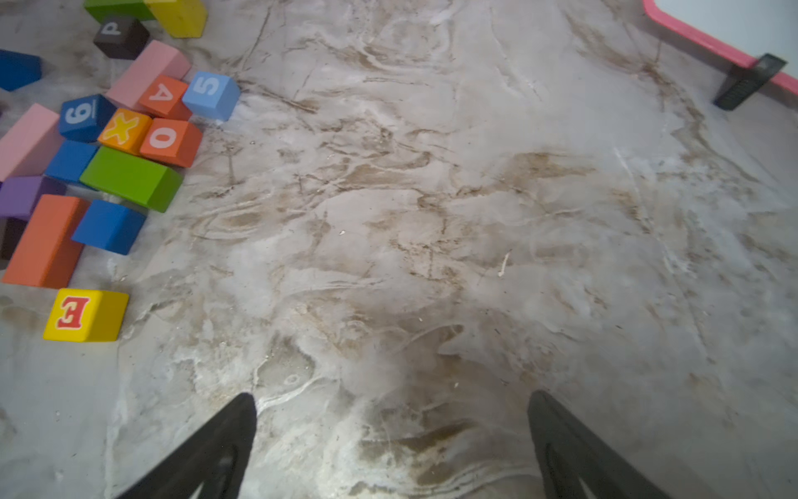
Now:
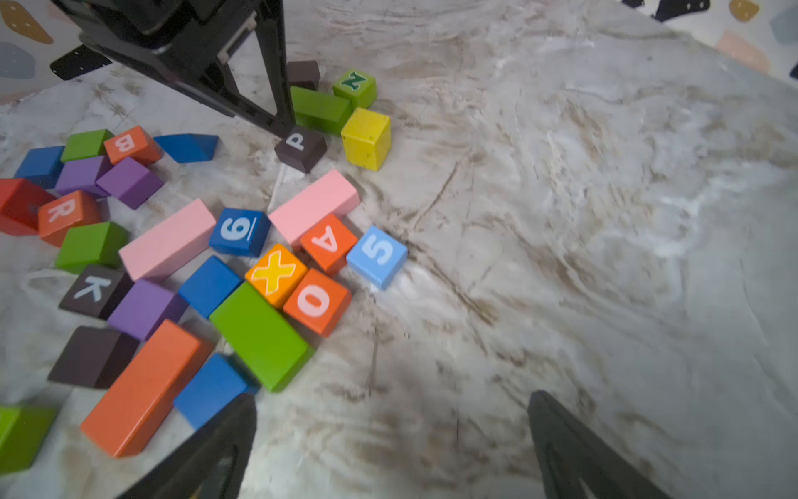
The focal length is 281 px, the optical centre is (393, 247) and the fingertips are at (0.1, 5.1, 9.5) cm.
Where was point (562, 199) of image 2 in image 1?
[358, 8]
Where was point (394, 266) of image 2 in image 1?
[224, 92]
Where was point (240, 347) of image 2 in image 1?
[112, 187]
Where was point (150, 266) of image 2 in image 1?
[10, 166]
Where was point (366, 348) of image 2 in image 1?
[223, 162]
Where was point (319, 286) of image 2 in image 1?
[165, 127]
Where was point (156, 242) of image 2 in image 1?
[7, 147]
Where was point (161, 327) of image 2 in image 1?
[41, 201]
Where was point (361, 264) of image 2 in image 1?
[195, 101]
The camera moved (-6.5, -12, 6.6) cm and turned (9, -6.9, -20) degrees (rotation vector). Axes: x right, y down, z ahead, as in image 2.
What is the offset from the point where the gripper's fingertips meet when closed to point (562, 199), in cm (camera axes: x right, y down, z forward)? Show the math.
In image 1: (358, 8)
Lens distortion: small, but non-square pixels can throw off triangulation
Depth ≈ 21.5 cm
Right of the camera ≈ 13.0 cm
Down from the camera ≈ -3.5 cm
From the fingertips = (right, down, depth) − fingertips = (13.0, -3.5, 21.5) − (0.1, 5.1, 9.5) = (12.9, -8.6, 12.0) cm
Between the fingers? no
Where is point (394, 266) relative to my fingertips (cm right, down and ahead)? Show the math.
In image 1: (224, 92)
Lens distortion: small, but non-square pixels can throw off triangulation
Depth ≈ 17.9 cm
Right of the camera = (x − centre x) × depth / focal length = (394 − 393) × 17.9 / 281 = 0.1 cm
Down from the camera = (y − centre y) × depth / focal length = (266 − 247) × 17.9 / 281 = 1.2 cm
From the fingertips = (right, down, depth) − fingertips = (0.1, 1.2, 17.9) − (0.1, 5.1, 9.5) = (0.0, -3.9, 8.4) cm
Between the fingers? no
